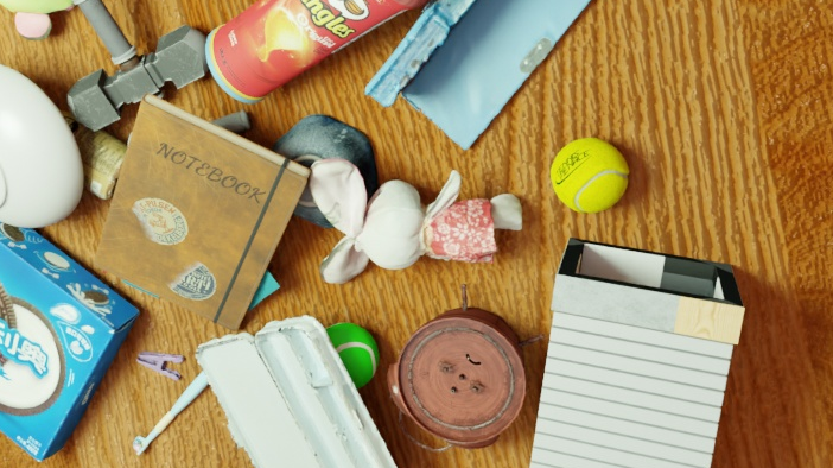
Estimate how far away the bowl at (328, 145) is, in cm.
103.5
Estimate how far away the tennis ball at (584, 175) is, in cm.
95.6
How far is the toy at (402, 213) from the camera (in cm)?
99.5
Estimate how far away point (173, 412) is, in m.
1.131
